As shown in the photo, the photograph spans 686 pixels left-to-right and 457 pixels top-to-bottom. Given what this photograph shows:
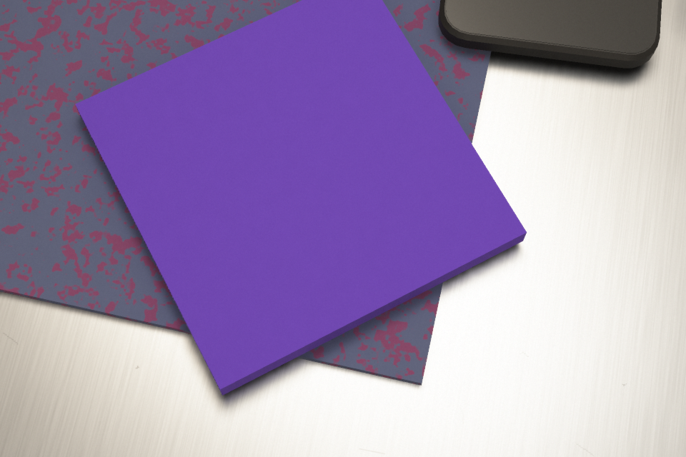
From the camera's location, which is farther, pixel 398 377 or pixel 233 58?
pixel 233 58

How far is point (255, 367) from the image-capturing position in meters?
0.364

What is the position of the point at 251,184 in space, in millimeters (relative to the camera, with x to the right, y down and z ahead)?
(-28, -14, 384)

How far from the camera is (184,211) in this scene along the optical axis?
381mm

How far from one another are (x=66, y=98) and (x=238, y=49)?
0.058 metres

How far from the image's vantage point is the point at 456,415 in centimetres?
37.0

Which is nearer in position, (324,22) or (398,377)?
(398,377)

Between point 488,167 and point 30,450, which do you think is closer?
point 30,450

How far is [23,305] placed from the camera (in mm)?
381

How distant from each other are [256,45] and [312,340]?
0.331 ft

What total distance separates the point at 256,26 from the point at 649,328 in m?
0.158

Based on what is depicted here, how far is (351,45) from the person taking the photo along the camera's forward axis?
0.401 meters

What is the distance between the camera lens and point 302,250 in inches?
14.82

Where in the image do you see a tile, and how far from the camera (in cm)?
(296, 181), 38.4 cm

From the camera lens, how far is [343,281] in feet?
1.224

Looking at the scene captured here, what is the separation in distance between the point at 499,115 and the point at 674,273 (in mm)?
76

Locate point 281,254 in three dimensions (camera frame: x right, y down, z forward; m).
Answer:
(-0.019, 0.008, 0.376)

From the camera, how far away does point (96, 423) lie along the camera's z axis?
1.208 ft
